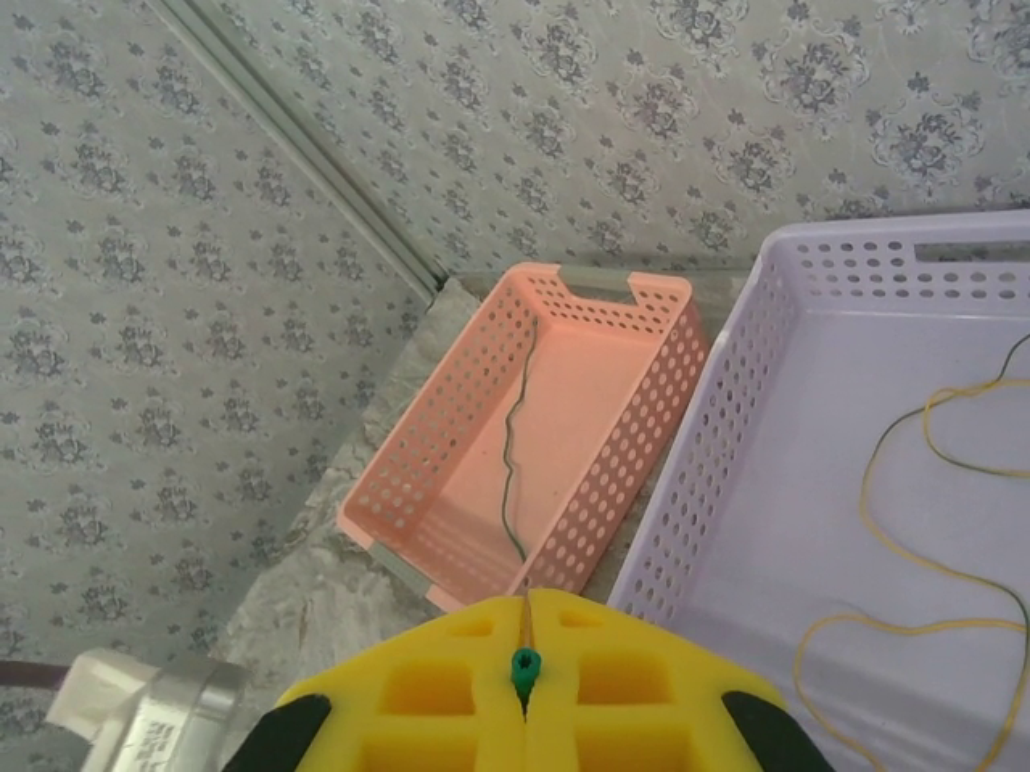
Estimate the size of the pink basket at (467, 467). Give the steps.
True size ≈ 29.8 cm
Edge pixels: (427, 598), (644, 273)
Size in the image = sqrt((644 - 427)^2 + (598 - 273)^2) = 391 px
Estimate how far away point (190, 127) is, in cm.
65.1
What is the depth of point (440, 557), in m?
0.556
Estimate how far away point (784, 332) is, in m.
0.480
